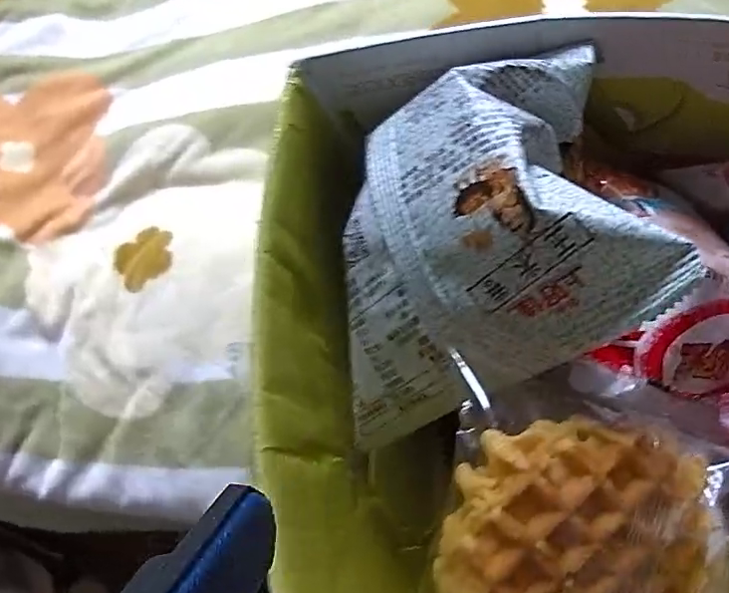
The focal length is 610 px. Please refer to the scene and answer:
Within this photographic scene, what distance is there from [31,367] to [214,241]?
22.0 centimetres

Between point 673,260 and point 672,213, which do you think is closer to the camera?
point 673,260

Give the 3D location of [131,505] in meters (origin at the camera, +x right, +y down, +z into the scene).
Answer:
(-0.221, 0.181, 0.510)

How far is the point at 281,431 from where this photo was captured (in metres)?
0.16

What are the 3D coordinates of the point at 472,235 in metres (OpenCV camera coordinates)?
(0.027, -0.015, 0.152)

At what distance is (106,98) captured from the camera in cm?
64.3

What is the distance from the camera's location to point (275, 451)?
15.8 cm

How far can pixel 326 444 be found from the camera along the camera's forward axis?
7.12 inches

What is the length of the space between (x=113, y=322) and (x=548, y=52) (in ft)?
1.53

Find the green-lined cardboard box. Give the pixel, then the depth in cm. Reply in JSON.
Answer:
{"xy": [304, 306], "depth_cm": 18.9}

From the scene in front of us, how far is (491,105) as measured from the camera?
16.4 centimetres

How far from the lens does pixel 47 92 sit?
647 mm

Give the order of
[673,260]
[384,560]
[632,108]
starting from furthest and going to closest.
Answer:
[632,108] > [384,560] > [673,260]

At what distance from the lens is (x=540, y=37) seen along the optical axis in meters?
0.20

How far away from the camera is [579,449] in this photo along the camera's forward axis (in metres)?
0.14

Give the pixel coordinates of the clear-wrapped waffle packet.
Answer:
(569, 557)

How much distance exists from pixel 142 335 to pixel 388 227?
415 millimetres

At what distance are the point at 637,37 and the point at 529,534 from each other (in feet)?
0.56

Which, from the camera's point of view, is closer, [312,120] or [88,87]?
[312,120]
